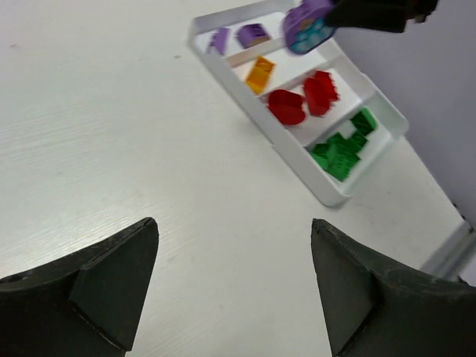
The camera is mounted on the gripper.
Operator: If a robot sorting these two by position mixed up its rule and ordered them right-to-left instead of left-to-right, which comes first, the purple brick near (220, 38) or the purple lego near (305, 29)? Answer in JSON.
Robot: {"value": "the purple lego"}
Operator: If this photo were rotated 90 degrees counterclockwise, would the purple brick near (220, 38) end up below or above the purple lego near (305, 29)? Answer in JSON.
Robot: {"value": "below"}
